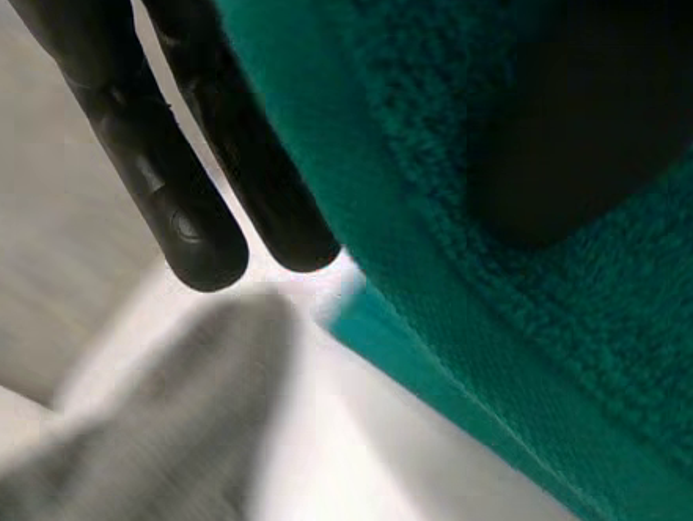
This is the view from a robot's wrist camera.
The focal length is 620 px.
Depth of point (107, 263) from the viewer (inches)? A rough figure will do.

That's 26 inches.

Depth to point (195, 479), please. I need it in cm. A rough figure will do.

I'd estimate 26 centimetres.

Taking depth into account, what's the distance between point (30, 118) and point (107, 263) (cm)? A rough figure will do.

Straight line: 16 centimetres.

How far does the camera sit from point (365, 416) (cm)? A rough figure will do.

Close to 25 centimetres.

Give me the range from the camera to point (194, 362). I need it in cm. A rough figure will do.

It's 35 centimetres away.

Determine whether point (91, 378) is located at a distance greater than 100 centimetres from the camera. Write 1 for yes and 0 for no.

0

